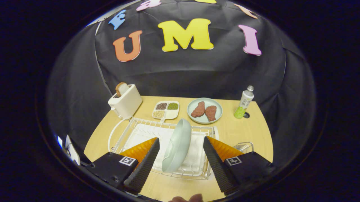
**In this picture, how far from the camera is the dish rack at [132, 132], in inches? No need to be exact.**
about 16 in

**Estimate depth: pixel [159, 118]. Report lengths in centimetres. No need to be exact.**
about 49 cm

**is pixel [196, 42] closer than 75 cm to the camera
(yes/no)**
yes

